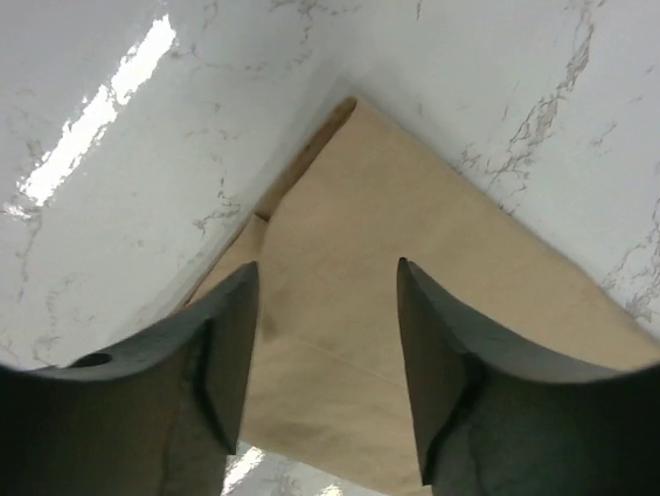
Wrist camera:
forward distance from the jaw tips along the gripper's axis to the tan cloth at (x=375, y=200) = 8.3 centimetres
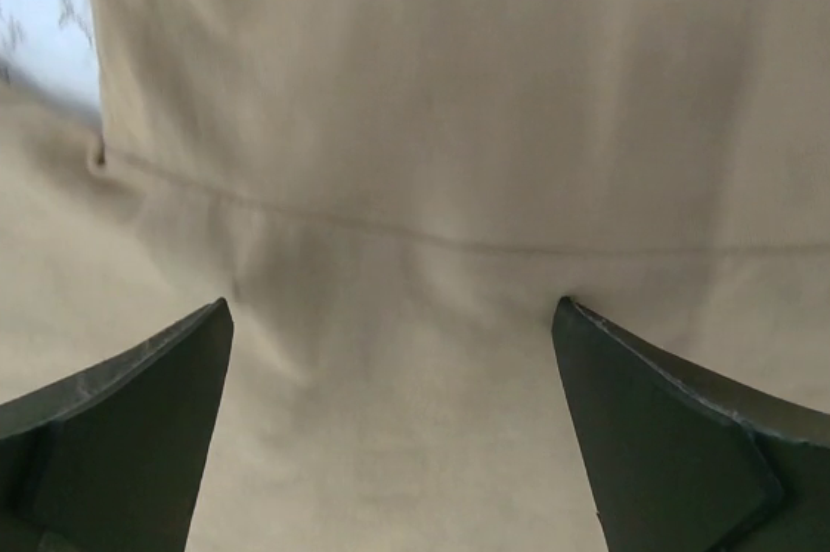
forward distance from the jaw tips along the gripper's axis to the tan cloth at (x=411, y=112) = 4.0 centimetres
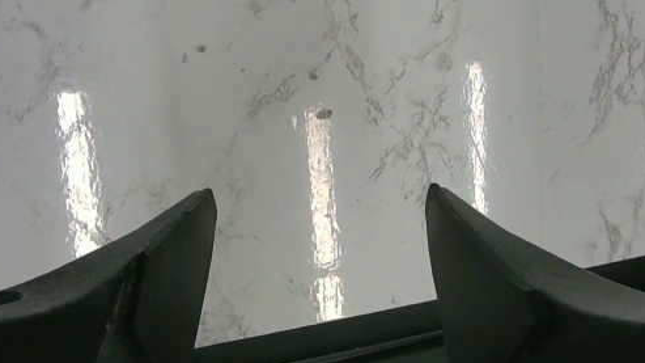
forward distance from the jaw tips along the gripper's axis to the white marble at (x=314, y=21) = 18.2 centimetres
